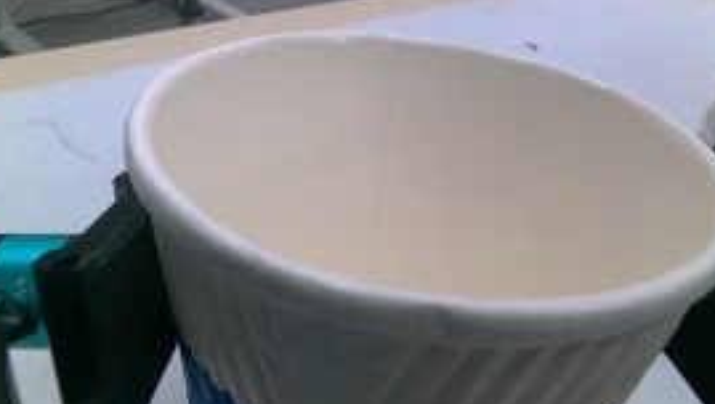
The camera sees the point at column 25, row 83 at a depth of 28.9 centimeters.
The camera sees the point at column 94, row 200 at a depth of 21.2 centimeters.
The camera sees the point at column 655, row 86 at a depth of 34.5 centimeters.
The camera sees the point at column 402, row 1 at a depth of 44.2 centimeters.
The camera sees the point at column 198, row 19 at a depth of 110.8 centimeters.
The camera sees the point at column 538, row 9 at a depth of 42.7 centimeters.
